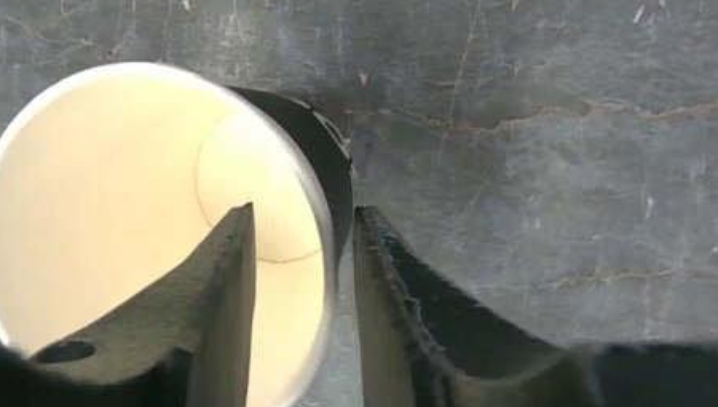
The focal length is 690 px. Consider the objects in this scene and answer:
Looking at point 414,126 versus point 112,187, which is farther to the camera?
point 414,126

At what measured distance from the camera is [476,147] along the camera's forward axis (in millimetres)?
244

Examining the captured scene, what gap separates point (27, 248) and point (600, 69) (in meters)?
0.184

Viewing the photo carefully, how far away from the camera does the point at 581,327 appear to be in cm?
25.2

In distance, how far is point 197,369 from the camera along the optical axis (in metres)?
0.087

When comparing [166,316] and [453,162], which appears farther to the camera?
[453,162]

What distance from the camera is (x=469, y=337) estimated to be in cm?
8.2

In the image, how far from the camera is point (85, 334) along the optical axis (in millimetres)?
82

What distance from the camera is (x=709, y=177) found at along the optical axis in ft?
0.769

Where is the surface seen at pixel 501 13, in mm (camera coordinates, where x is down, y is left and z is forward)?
(-65, -48, 234)

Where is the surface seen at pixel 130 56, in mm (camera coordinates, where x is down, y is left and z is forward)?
(-57, 89, 258)

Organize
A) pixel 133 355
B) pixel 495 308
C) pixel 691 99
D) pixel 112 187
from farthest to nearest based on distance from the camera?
pixel 495 308 > pixel 691 99 > pixel 112 187 > pixel 133 355

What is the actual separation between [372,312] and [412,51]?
0.443 ft

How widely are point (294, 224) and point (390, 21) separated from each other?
79mm

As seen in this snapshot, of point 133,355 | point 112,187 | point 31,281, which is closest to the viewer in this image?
point 133,355

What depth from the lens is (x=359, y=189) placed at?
0.254 metres

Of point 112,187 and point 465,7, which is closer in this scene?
point 112,187

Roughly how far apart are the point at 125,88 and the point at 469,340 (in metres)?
0.108

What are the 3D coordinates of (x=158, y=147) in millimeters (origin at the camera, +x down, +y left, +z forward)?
(-16, 59, 198)

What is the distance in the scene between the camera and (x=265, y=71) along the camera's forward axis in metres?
0.251

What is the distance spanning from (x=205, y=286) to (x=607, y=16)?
182 mm

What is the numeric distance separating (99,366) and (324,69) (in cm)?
19.1

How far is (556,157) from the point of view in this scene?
9.48 inches
